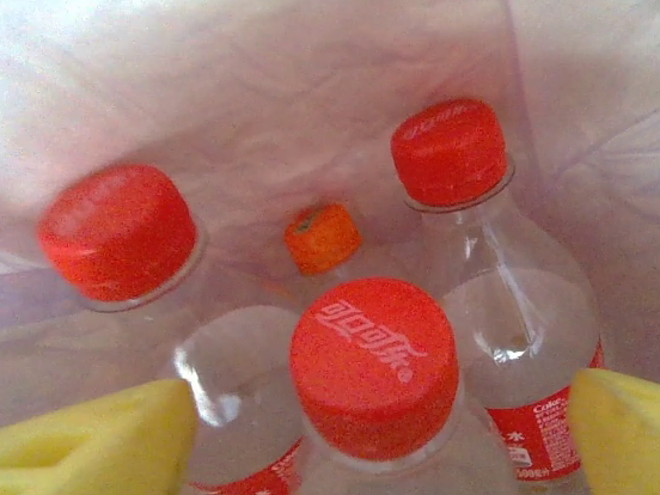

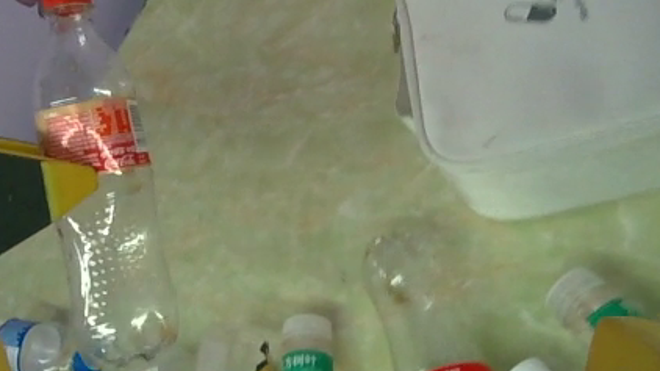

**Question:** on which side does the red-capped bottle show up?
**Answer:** left

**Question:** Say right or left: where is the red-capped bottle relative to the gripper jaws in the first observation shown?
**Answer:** right

